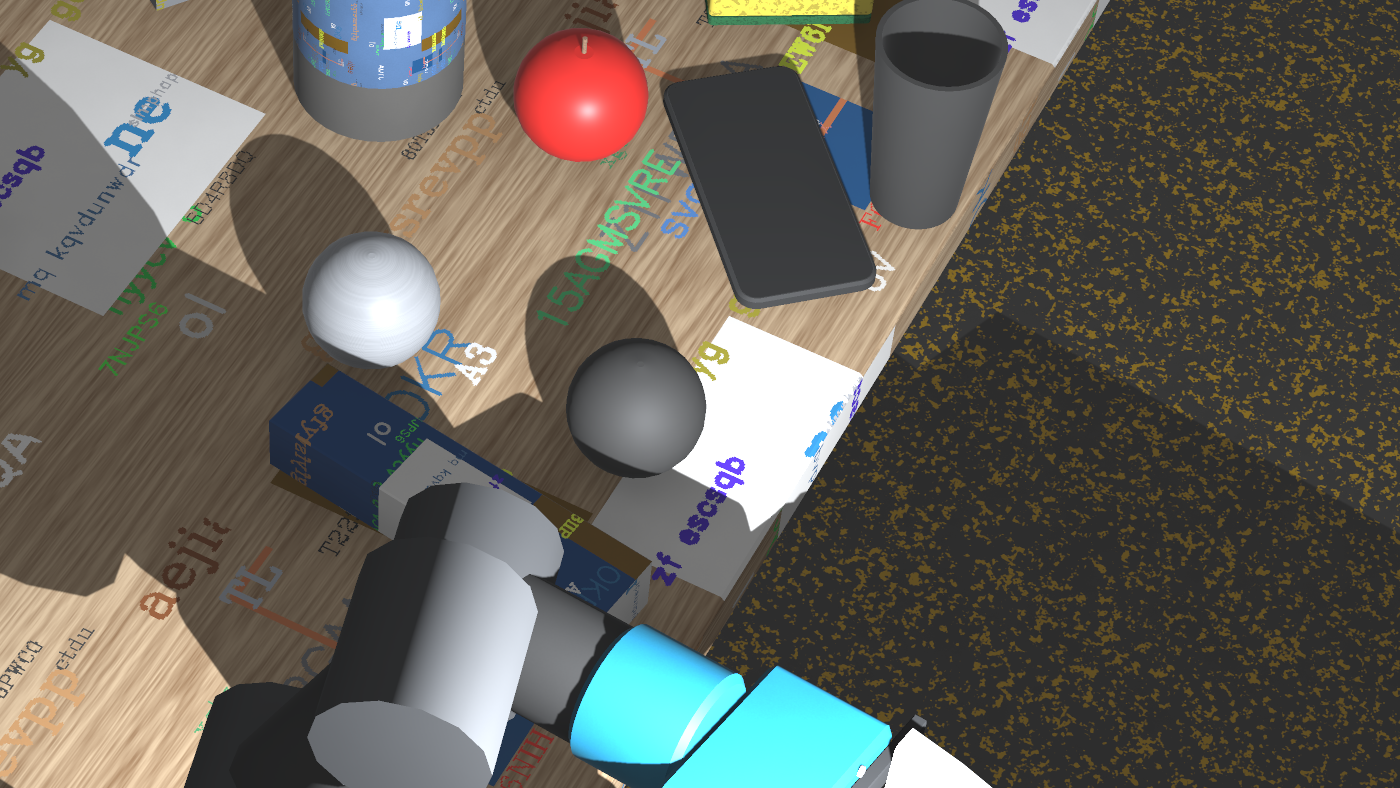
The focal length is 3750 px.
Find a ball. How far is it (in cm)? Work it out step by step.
Pixel: (636, 408)
Edge pixels: (566, 408), (705, 408)
Apparent size = 705 − 566 = 139 px
Actual size ≈ 6.5 cm
Distance from the camera = focal length × actual size ÷ apparent size = 3750 × 6.5 ÷ 139 = 175.4 cm
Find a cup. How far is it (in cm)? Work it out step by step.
Pixel: (930, 105)
Edge pixels: (873, 112), (986, 116)
Apparent size = √((986 − 873)² + (116 − 112)²) = 113 px
Actual size ≈ 5.6 cm
Distance from the camera = focal length × actual size ÷ apparent size = 3750 × 5.6 ÷ 113 = 185.8 cm
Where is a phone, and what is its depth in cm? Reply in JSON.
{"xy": [768, 187], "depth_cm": 190.8}
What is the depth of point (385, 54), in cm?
186.7
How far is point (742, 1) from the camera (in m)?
1.973
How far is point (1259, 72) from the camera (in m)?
2.968
